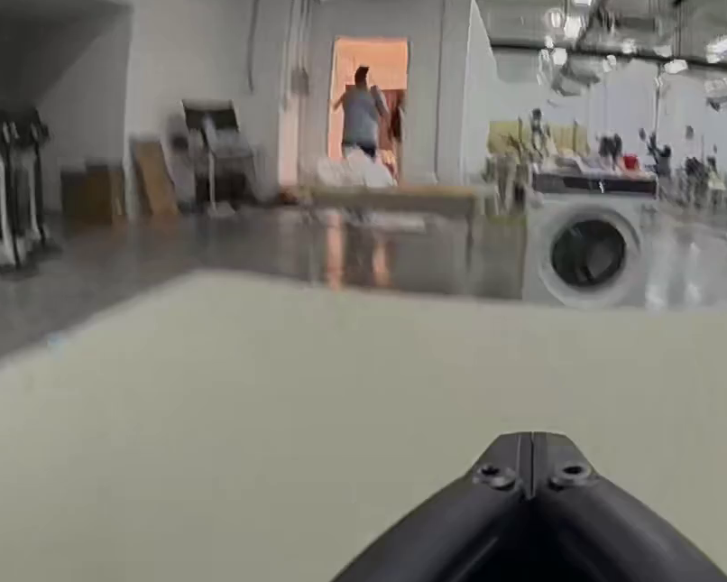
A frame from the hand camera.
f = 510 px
- Which sits in front relative to the camera, the spot at pixel x=562, y=264 or the spot at pixel x=272, y=452?
[A] the spot at pixel x=272, y=452
[B] the spot at pixel x=562, y=264
- A
- At what distance from the camera does the spot at pixel x=278, y=336 appear?
[A] 0.56 m
[B] 0.31 m
[C] 1.01 m
[D] 0.17 m
- C
- Compute the depth of the spot at pixel x=303, y=111 in camera coordinates.
[A] 7.20 m
[B] 15.48 m
- A
- In this picture, how far from the camera is the spot at pixel x=549, y=240?
[A] 2.15 m
[B] 1.18 m
- A
